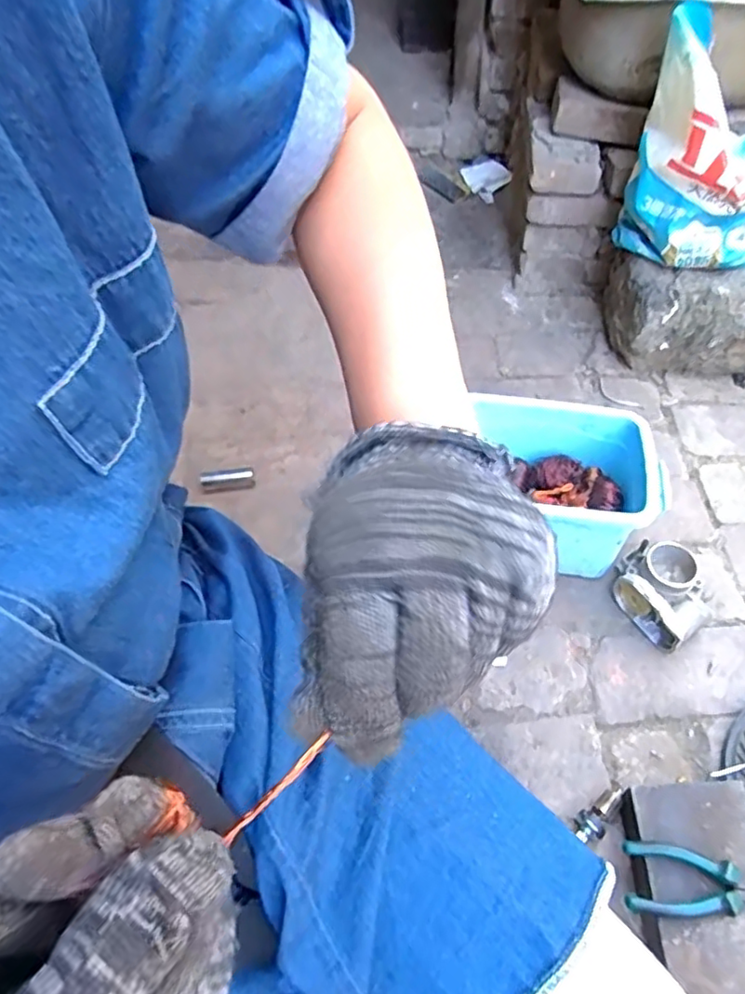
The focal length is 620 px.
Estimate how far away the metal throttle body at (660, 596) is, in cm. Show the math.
Edges: (630, 552), (698, 630)
Actual size ≈ 13.3 cm
Size in pixels = √((698 - 630)² + (630 - 552)²) = 103 px
Depth = focal length × actual size / size in pixels = 620 × 13.3 / 103 = 80.1 cm
